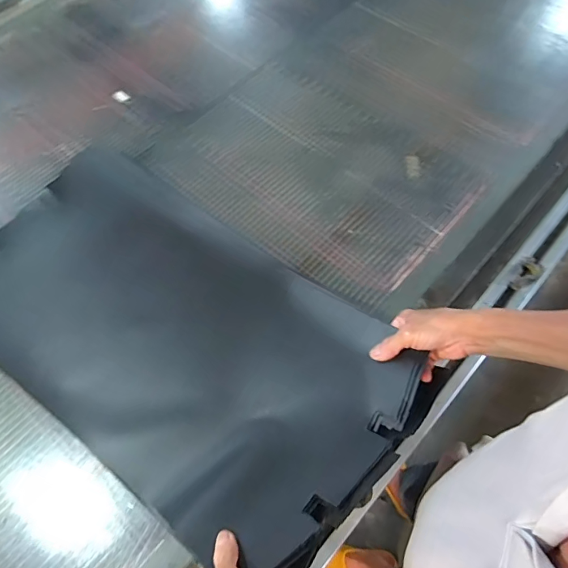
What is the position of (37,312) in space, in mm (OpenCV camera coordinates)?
(-378, 46, 648)

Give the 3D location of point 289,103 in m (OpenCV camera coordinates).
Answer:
(0.012, -0.364, 0.893)

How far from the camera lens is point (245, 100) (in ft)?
2.96

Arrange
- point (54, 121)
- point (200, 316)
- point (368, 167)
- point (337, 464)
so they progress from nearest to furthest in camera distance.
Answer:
1. point (337, 464)
2. point (200, 316)
3. point (368, 167)
4. point (54, 121)

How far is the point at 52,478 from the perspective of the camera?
54.9cm

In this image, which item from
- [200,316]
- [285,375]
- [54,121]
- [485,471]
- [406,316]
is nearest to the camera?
[485,471]

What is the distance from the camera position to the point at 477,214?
724mm

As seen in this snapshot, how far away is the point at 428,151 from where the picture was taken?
31.86 inches

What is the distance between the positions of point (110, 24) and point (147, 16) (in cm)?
9.3

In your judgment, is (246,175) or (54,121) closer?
(246,175)

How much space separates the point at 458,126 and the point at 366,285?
39.5 cm

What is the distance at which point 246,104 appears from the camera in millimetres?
896

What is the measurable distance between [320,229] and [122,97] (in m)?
0.53

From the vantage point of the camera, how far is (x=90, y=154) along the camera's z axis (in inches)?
31.59

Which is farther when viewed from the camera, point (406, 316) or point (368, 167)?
point (368, 167)

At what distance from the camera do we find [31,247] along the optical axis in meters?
0.71

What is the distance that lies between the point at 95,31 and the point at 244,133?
0.51 metres

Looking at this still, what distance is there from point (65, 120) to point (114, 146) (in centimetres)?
17.0

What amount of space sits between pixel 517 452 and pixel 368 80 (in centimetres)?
82.4

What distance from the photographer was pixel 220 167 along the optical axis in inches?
32.32

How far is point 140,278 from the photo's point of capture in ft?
2.24

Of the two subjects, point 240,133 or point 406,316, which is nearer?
point 406,316

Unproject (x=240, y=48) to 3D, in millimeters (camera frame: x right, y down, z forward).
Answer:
(-99, -529, 1006)
